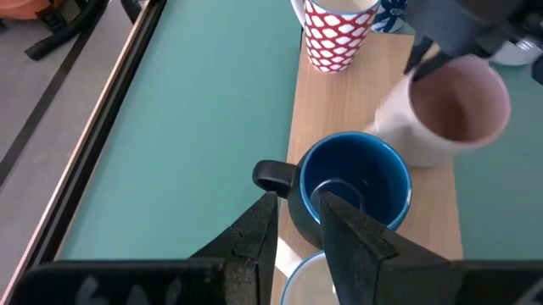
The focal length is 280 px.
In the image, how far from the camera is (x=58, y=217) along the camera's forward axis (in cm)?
34.7

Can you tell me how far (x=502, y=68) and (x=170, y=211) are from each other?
1.753 feet

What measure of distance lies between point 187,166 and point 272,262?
31.5 cm

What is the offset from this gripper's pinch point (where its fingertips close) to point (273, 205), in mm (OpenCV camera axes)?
(-10, -2, -18)

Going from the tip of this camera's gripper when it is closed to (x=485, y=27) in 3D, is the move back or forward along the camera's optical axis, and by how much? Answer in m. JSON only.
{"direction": "forward", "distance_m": 0.045}

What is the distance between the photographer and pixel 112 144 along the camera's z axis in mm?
397

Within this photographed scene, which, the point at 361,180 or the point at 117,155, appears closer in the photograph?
the point at 361,180

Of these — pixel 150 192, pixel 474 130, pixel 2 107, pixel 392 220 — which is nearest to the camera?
pixel 392 220

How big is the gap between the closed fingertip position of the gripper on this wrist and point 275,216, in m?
0.023

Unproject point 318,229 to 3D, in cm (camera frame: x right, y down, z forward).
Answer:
(3.2, 5.4, 19.9)

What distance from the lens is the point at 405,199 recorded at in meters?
0.199

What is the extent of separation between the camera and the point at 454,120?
0.280 meters

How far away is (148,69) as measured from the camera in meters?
0.446

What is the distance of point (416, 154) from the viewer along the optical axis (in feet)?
0.906

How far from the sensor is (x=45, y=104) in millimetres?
1458

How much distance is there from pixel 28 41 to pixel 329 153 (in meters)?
2.173

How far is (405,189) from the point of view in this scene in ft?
0.668

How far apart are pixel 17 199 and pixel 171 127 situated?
54.35 inches

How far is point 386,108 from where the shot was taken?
10.99 inches

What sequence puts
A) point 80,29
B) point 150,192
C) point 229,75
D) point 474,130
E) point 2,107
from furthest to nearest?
point 80,29, point 2,107, point 229,75, point 150,192, point 474,130

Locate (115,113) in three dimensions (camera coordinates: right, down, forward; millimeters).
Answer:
(-240, -63, 415)

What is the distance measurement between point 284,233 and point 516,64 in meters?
0.435

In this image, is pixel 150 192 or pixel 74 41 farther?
pixel 74 41

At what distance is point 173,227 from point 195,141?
0.121 metres

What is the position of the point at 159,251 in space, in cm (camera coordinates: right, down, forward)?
(-14.1, 11.9, 33.9)

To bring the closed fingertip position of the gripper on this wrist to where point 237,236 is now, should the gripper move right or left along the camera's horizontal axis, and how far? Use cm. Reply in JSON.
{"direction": "left", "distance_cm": 1.9}
